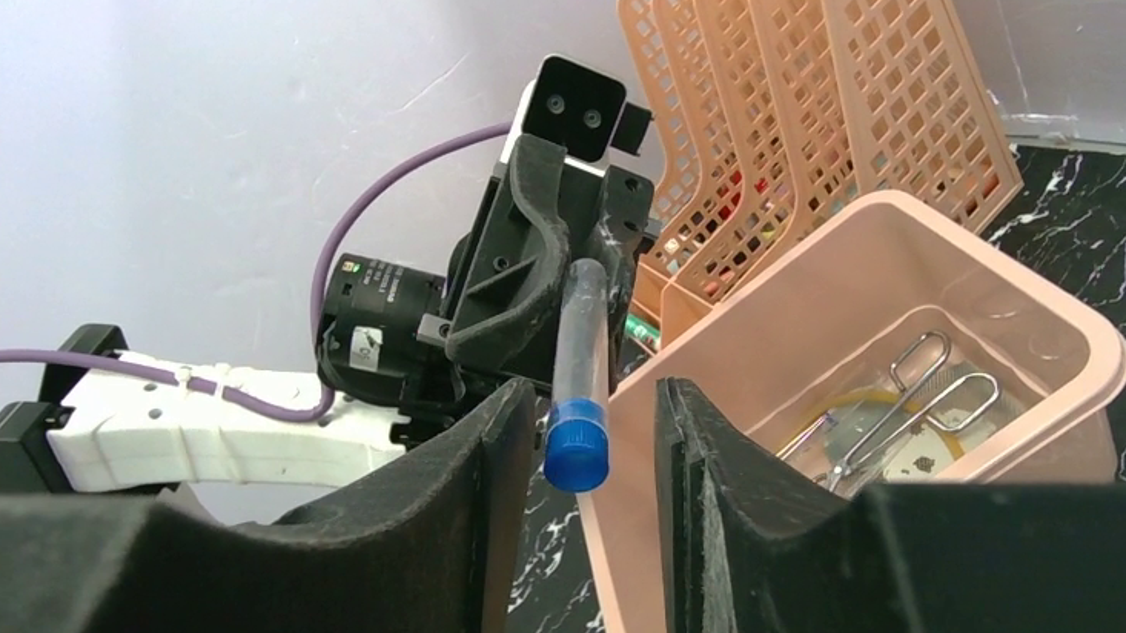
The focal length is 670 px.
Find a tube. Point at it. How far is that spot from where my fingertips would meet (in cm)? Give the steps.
Where the fingertips would meet: at (592, 389), depth ~ 14.9 cm
Tube: at (579, 352), depth ~ 15.3 cm
Ahead = object depth - fingertip depth = 15.3 - 14.9 = 0.4 cm
Right of the fingertips ~ -0.3 cm
Down from the fingertips ~ -0.8 cm
Total distance = sqrt(ahead**2 + right**2 + down**2) = sqrt(0.4**2 + (-0.3)**2 + (-0.8)**2) = 0.9 cm
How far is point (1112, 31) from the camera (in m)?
0.487
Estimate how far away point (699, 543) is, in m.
0.088
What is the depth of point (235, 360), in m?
0.778
